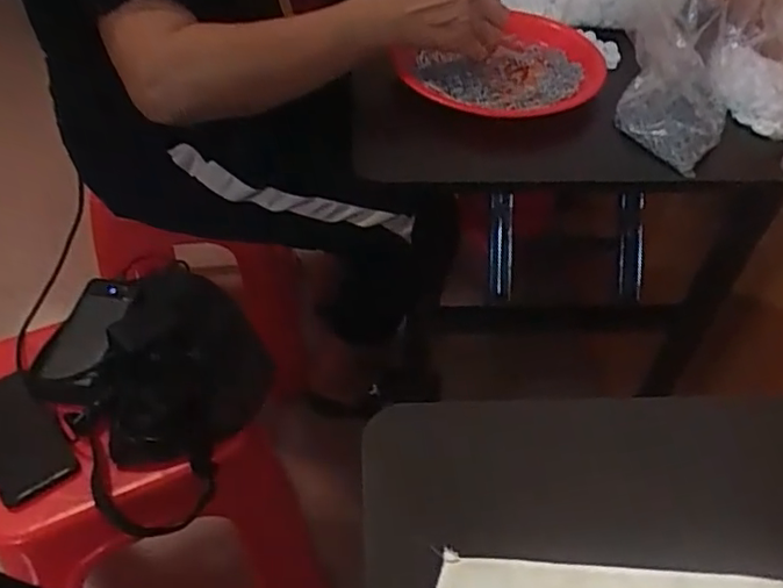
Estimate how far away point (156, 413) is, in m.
0.760
